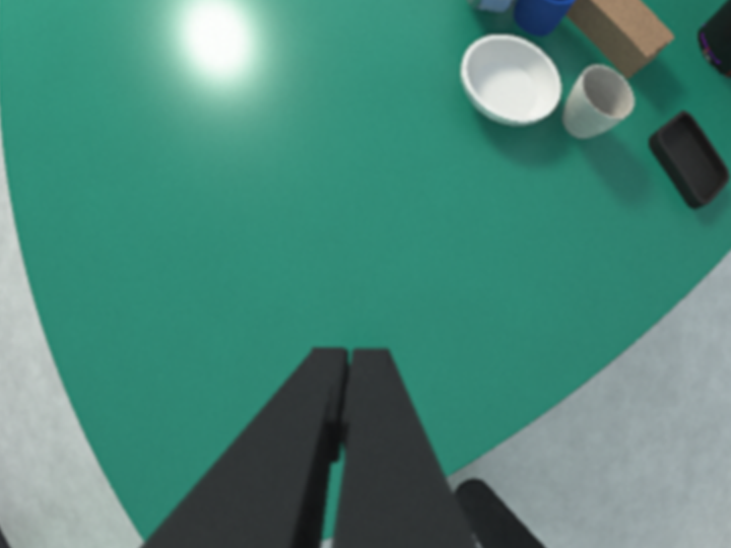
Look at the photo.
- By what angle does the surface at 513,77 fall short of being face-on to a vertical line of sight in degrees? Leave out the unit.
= 1
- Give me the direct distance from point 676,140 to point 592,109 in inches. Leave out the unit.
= 5.2
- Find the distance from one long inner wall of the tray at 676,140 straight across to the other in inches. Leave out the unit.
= 2.2
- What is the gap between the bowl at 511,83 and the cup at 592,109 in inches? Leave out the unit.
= 0.3
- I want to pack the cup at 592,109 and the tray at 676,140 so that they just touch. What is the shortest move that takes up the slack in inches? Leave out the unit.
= 2.1
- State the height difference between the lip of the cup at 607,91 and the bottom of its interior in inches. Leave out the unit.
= 1.8
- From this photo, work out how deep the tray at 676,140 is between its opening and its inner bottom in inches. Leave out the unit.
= 0.5
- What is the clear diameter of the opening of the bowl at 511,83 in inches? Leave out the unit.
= 3.0
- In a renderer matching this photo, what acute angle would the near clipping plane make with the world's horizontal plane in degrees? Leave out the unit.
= 8
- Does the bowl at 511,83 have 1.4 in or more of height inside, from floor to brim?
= no
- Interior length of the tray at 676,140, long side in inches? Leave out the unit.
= 2.9
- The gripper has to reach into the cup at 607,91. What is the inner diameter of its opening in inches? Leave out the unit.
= 1.8
